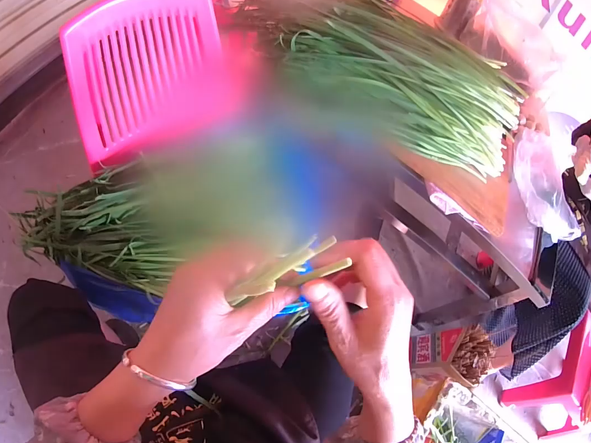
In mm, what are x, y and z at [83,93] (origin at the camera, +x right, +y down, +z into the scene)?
(-327, -213, 444)

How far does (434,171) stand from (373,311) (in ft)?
1.34

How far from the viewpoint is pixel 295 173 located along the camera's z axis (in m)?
0.59

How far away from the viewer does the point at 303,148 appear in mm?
576

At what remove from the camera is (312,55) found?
21.23 inches

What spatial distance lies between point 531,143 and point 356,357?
727mm

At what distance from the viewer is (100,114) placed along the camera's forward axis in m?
0.51

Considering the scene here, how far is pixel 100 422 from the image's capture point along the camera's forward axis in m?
0.20

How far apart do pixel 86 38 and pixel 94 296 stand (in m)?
0.41

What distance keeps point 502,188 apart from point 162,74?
2.230 ft

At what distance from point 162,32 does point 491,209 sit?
0.65 metres

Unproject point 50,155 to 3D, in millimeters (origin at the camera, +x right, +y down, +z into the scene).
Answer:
(-766, -221, 875)

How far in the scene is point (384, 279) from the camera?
0.23m

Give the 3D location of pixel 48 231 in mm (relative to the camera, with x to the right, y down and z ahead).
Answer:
(-384, 14, 436)

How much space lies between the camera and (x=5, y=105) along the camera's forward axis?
82.7 cm

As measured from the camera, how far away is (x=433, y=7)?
3.024 feet

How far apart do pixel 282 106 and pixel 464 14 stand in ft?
2.38

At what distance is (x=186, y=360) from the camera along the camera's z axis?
210 millimetres

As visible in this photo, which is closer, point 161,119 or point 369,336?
point 369,336
